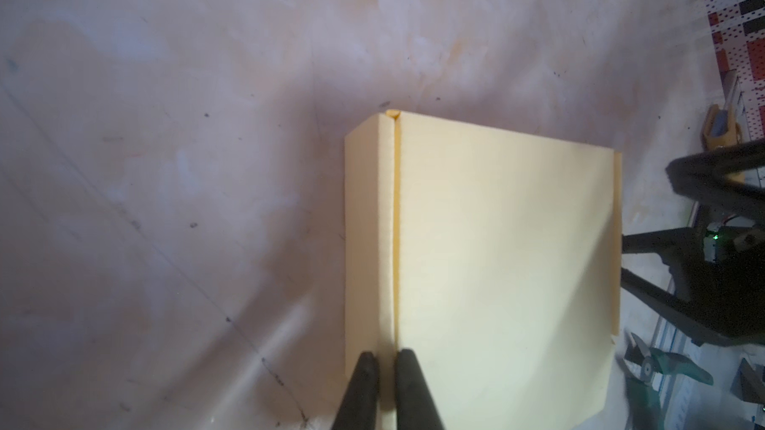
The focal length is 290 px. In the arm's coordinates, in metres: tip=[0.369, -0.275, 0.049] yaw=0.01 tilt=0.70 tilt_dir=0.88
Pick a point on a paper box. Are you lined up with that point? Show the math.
Paper box: pixel (501, 240)
Going straight down, the gripper lands at: (355, 338)
Error right in the picture ≈ 0.053 m
Error up in the picture ≈ 0.037 m
Picture right, in the arm's axes = (cos(yaw), sin(yaw)) = (cos(0.01), sin(0.01)) = (1.000, 0.010)
Picture up, in the arm's axes = (-sin(yaw), cos(yaw)) = (-0.010, 1.000)
Move = error right × picture right + error up × picture up = 0.053 × (1.000, 0.010) + 0.037 × (-0.010, 1.000) = (0.053, 0.038) m
Goal = tip + move = (0.369, -0.275) + (0.053, 0.038) = (0.422, -0.237) m
Distance to move = √(0.053² + 0.038²) = 0.065 m
Lined up (within 0.02 m)? 0.065 ≥ 0.02, so no
